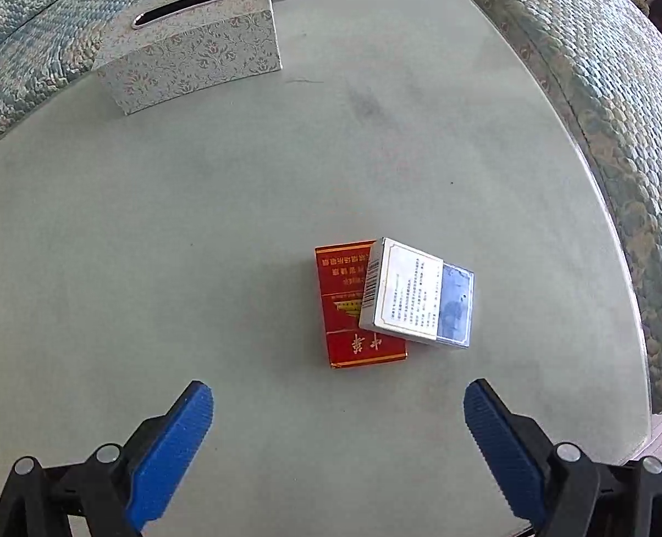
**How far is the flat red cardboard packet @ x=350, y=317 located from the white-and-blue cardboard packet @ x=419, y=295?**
~5.1 cm

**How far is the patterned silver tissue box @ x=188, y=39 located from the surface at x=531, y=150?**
~35.9 cm

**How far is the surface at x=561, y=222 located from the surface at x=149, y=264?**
~39.4 cm

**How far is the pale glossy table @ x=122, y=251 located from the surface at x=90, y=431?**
~18.0 cm

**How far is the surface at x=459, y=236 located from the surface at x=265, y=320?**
~17.7 cm

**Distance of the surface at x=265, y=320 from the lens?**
26.2 cm, roughly.

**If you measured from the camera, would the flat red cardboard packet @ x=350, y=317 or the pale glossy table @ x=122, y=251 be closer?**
That would be the flat red cardboard packet.

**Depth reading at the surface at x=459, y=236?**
Approximately 27.6 cm.

